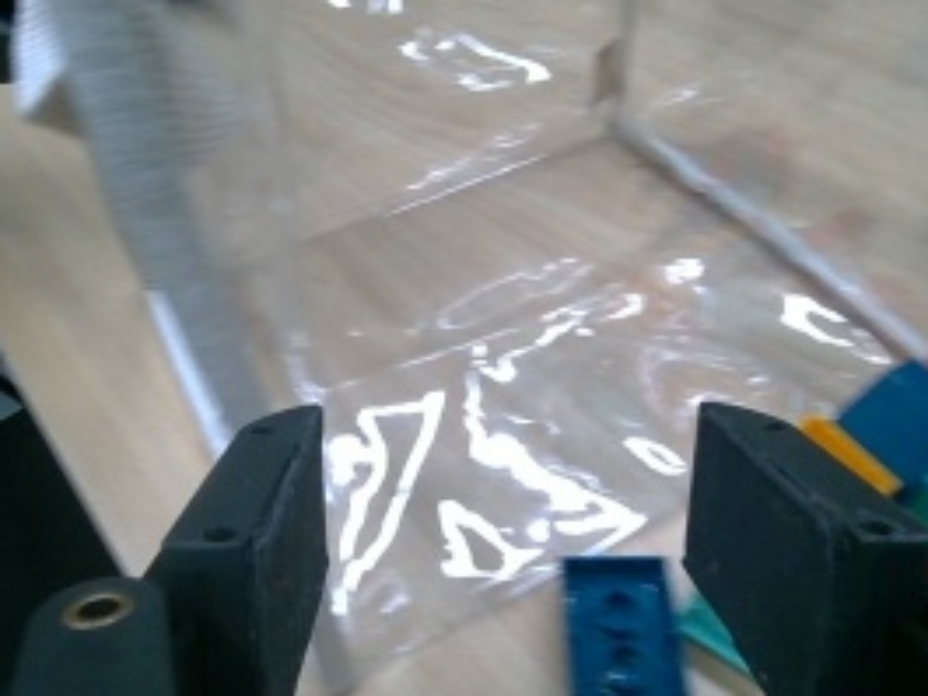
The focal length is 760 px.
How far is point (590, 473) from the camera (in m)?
0.258
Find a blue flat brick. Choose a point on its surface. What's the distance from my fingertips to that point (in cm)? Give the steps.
Where the fingertips would meet: at (503, 450), depth ≈ 11.2 cm
Blue flat brick: at (625, 673), depth ≈ 20.8 cm
Ahead = object depth − fingertip depth = 20.8 − 11.2 = 9.6 cm
Right of the fingertips ≈ 4.1 cm
Down from the fingertips ≈ 6.7 cm
Straight-line distance = √(ahead² + right² + down²) = √(9.6² + 4.1² + 6.7²) = 12.4 cm
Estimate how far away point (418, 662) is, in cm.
22.0
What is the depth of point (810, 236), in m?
0.329
